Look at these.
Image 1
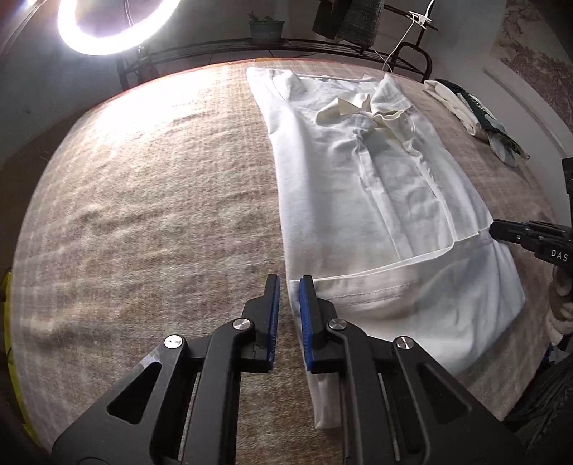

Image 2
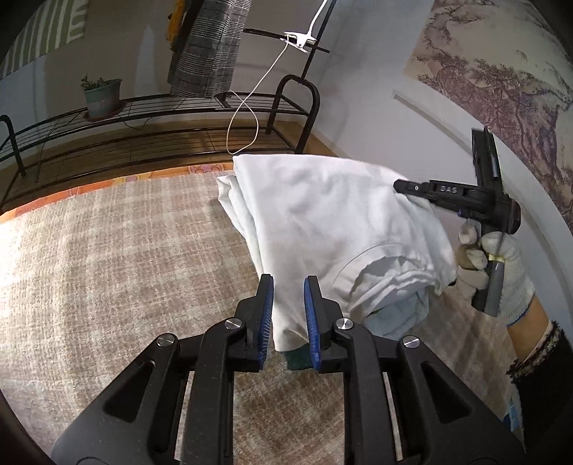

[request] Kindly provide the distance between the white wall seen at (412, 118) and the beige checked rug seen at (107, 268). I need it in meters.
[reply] 1.099
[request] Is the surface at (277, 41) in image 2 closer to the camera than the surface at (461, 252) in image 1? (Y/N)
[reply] N
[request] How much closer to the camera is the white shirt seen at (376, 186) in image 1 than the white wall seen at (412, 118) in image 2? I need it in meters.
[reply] 0.626
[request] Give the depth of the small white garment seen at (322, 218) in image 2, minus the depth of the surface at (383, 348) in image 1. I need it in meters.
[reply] 0.128
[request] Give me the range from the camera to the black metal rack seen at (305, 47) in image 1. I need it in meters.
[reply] 0.759
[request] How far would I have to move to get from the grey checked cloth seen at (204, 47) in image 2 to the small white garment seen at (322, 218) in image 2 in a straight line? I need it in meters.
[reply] 0.528
